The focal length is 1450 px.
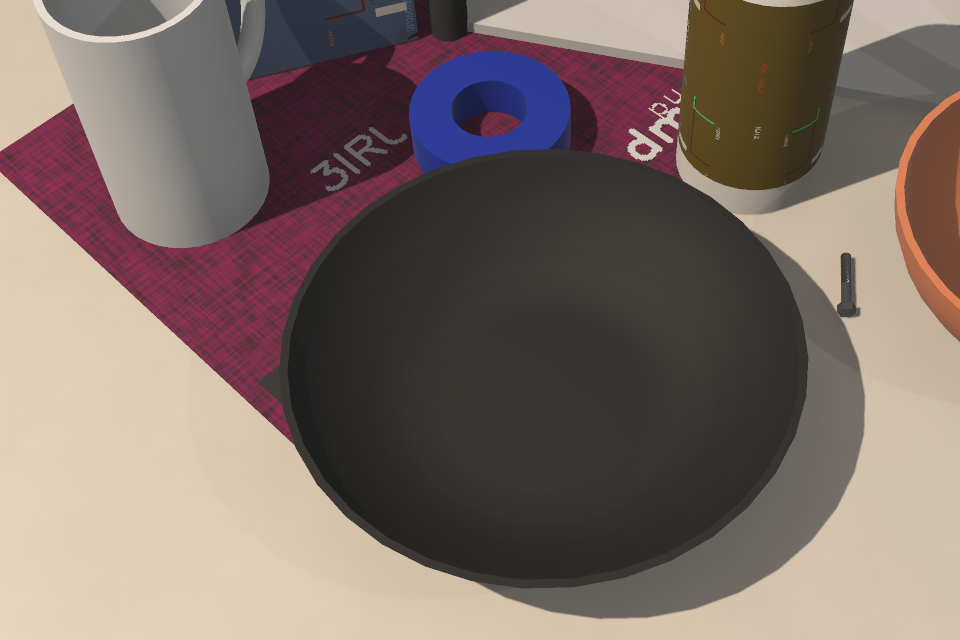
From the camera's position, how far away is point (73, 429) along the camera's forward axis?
1.788ft

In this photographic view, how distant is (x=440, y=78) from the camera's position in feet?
2.014

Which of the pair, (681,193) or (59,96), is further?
(59,96)

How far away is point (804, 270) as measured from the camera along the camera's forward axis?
1.871 ft

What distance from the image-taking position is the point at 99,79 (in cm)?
51.5

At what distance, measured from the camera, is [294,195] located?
60.5cm

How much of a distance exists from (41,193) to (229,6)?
112 millimetres

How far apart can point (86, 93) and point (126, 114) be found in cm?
1.6

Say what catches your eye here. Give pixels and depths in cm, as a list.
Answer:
- bolt (846, 302): 55.3 cm

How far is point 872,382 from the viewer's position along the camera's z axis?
53.9cm

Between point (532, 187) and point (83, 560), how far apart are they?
0.713ft

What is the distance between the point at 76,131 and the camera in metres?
0.633

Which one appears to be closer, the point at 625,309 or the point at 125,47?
the point at 125,47

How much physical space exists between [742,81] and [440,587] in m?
0.212

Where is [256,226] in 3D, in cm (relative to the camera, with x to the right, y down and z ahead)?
(-9.2, -3.9, 59.7)

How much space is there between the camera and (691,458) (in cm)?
51.3

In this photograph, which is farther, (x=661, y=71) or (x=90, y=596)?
(x=661, y=71)

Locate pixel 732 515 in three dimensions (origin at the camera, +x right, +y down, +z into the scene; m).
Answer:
(0.081, 0.063, 0.466)
